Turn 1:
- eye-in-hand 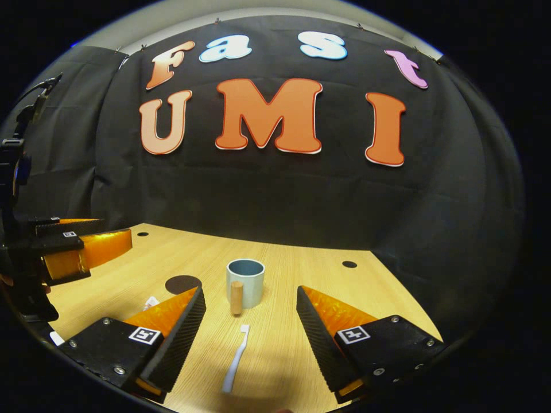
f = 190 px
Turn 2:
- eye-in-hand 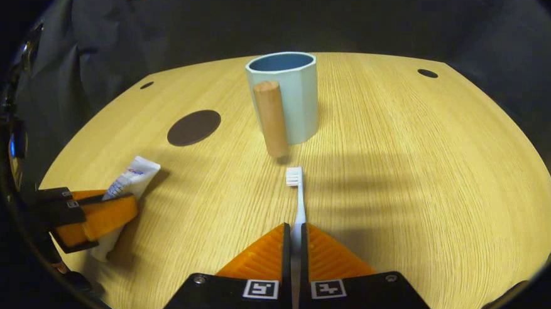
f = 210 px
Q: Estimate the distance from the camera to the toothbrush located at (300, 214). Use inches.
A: About 6.2 in
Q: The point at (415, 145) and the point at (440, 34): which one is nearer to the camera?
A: The point at (415, 145)
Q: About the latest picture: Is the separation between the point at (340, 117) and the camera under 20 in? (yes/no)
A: Yes
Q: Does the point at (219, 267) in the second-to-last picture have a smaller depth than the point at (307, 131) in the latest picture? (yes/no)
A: No
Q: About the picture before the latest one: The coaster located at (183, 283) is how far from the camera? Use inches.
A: About 14.1 in
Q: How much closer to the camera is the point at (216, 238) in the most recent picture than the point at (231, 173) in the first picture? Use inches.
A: 17.0 in
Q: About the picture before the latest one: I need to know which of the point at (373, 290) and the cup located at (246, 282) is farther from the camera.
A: The point at (373, 290)
